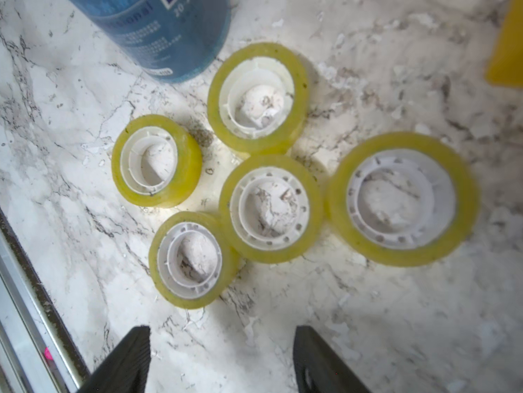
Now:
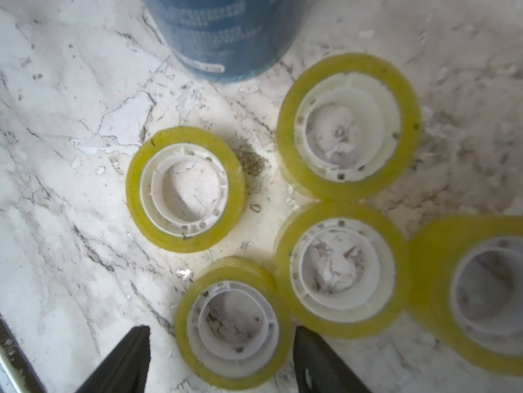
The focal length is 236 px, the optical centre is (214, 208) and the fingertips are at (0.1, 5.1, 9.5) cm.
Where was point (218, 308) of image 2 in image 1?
[188, 255]
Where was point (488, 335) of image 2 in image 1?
[396, 240]
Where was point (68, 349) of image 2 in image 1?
[85, 303]
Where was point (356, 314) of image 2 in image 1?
[288, 242]
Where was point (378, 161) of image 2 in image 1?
[282, 117]
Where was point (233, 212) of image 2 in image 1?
[184, 170]
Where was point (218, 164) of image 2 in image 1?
[171, 138]
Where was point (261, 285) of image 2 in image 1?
[206, 223]
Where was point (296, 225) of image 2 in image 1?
[231, 178]
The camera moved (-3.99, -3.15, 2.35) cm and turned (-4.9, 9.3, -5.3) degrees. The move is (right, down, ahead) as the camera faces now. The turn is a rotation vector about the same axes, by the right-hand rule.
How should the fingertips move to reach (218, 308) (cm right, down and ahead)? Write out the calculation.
Match in image 1: (188, 255)
Lens distortion: small
Corrected for the turn = (188, 255) rotated by (4.9, -9.3, 5.3) degrees = (145, 231)
Disparity in y = 231 - 308 = -77 px
Pixels from centre = 231 - 208 = 23 px
Depth = (focal length * move down - pixels from centre * move ahead) / disparity = (236 * (-3.15) - 23 * 2.35) / (-77) = (-743.4 - 54.05) / (-77) = -797.45 / (-77) = 10.4 cm
Right of the camera ≈ 0.2 cm
Down from the camera ≈ 4.1 cm
Offset = (right, down, depth) - fingertips = (0.2, 4.1, 10.4) - (0.1, 5.1, 9.5) = (0.1, -1.0, 0.9) cm
Between the fingers? maybe
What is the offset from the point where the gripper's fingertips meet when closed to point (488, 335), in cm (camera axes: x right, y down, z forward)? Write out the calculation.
Match in image 1: (396, 240)
Lens distortion: small
Corrected for the turn = (396, 240) rotated by (4.9, -9.3, 5.3) degrees = (338, 231)
Disparity in x = 338 - 488 = -150 px
Pixels from centre = 338 - 214 = 124 px
Depth = (focal length * move right - pixels from centre * move ahead) / disparity = (236 * (-3.99) - 124 * 2.35) / (-150) = (-941.64 - 291.4) / (-150) = -1233.04 / (-150) = 8.2 cm
Right of the camera ≈ 9.6 cm
Down from the camera ≈ 4.2 cm
Offset = (right, down, depth) - fingertips = (9.6, 4.2, 8.2) - (0.1, 5.1, 9.5) = (9.5, -0.9, -1.3) cm
Between the fingers? no
